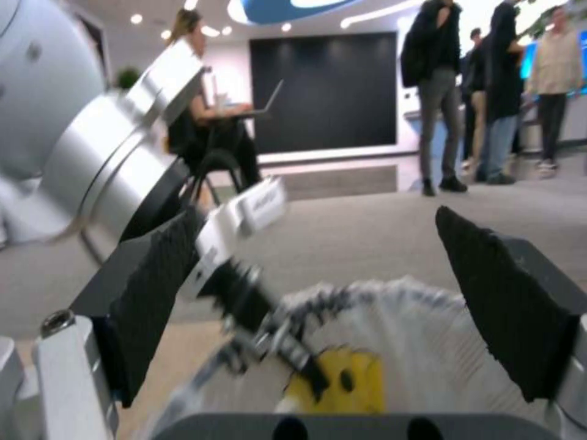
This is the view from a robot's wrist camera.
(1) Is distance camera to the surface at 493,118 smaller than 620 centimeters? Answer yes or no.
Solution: Yes.
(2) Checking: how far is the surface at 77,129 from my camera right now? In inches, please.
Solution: 8.2 inches.
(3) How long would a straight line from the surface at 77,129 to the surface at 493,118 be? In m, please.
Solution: 3.558 meters.
